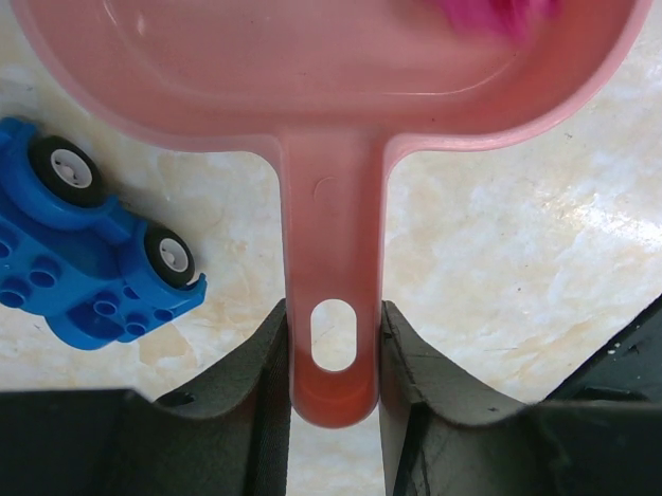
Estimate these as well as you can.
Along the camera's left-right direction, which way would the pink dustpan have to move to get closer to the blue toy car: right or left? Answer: left
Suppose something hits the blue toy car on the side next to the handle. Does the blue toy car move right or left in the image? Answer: left
